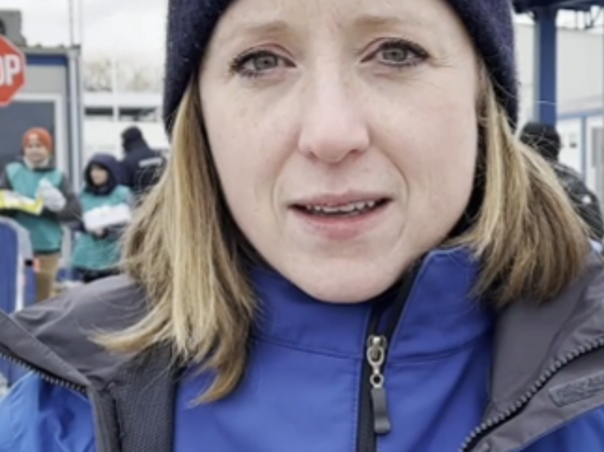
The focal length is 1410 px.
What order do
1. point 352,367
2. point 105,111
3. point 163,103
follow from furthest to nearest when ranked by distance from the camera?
point 105,111, point 163,103, point 352,367

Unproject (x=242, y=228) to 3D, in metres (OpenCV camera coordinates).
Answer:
(-0.07, 0.00, 1.60)

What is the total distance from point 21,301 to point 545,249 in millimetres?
8320

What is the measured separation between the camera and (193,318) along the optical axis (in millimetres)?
1545

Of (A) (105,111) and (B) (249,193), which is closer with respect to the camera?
(B) (249,193)

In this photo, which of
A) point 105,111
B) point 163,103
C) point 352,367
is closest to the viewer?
point 352,367

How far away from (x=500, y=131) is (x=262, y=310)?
35cm

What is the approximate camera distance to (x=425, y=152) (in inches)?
59.4

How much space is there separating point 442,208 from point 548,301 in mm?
162

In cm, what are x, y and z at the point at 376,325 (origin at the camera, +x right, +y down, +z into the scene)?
(8, 11, 152)

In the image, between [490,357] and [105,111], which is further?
[105,111]

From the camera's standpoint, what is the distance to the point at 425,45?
1514 mm

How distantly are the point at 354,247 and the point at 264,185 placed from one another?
4.8 inches

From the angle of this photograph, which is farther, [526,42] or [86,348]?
[526,42]

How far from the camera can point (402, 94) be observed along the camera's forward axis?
1505mm

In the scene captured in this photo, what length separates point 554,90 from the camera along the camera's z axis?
103 feet

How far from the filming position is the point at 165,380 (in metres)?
1.54

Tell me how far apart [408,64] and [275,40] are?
5.7 inches

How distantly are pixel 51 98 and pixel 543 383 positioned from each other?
1619 centimetres

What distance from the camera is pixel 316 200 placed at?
4.92ft

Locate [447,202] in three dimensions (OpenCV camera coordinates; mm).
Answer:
(160, -26, 1538)

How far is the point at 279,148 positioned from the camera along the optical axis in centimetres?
152

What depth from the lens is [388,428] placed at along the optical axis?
1455 mm
